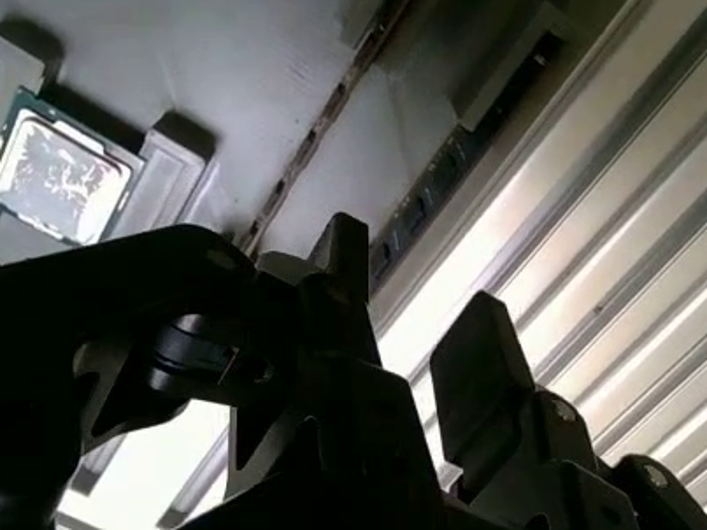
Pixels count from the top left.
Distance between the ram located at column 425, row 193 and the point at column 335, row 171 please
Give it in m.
0.028 meters

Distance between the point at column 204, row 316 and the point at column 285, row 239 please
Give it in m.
0.119 meters

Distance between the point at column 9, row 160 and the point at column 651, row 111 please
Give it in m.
0.184 meters

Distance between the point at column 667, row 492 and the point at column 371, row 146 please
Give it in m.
0.130 meters

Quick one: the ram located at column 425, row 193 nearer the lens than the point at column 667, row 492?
no

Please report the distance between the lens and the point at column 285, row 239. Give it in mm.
219 millimeters

